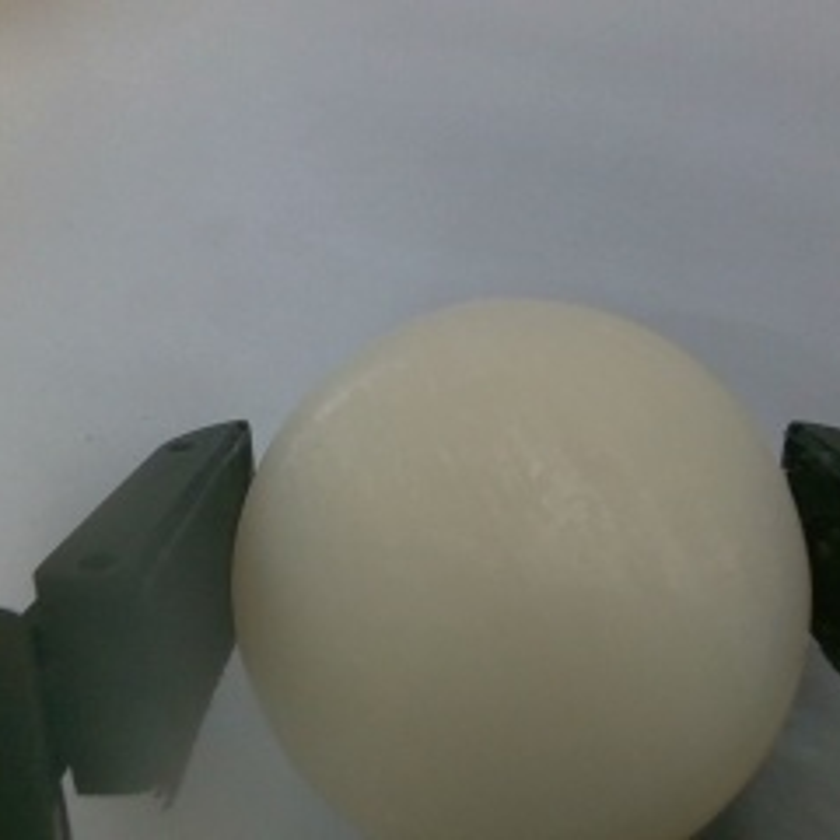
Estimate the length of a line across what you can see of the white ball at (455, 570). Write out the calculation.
Real size ~ 5.7 cm
Endpoints: (236, 570), (806, 570)
Size in pixels = 806 - 236 = 570 px
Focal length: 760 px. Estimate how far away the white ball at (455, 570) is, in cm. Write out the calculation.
Depth = focal length * real size / size in pixels = 760 * 5.7 / 570 = 7.6 cm
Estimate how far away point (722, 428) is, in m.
0.077
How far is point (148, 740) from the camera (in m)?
0.068
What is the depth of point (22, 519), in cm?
13.0
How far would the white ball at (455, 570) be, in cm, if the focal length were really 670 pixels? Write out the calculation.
Depth = focal length * real size / size in pixels = 670 * 5.7 / 570 = 6.7 cm
